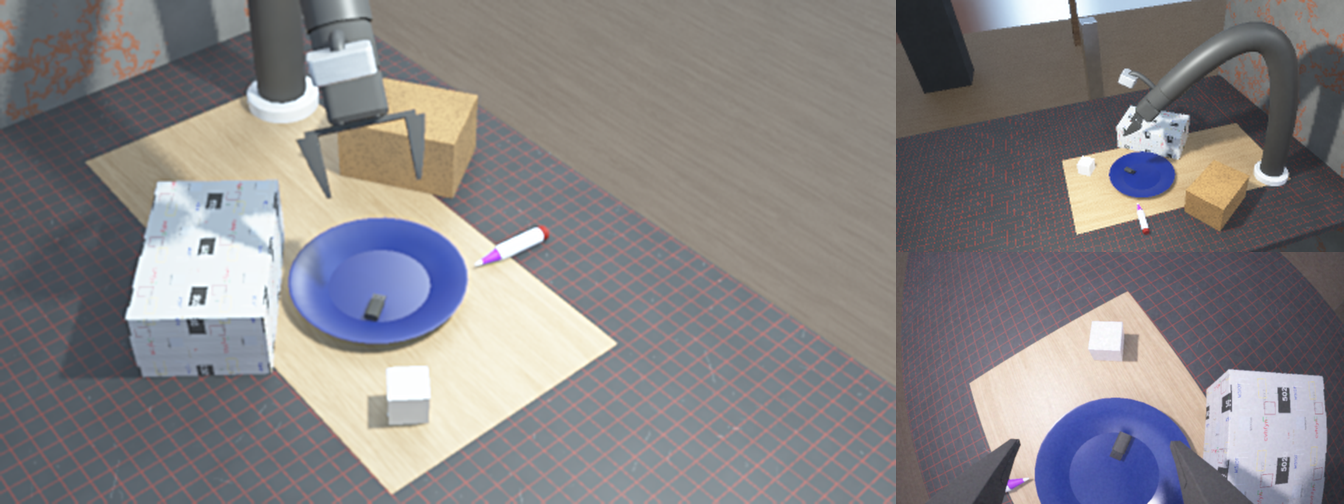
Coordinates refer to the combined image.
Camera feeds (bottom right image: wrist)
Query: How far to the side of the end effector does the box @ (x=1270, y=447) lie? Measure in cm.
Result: 16.3cm right.
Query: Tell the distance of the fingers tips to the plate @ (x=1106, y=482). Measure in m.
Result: 0.172m.
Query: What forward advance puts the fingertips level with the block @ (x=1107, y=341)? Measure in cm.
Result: 17.8cm.
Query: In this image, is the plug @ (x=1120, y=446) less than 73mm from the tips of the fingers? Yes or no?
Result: No.
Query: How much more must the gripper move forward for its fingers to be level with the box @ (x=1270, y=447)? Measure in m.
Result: 0.037m.
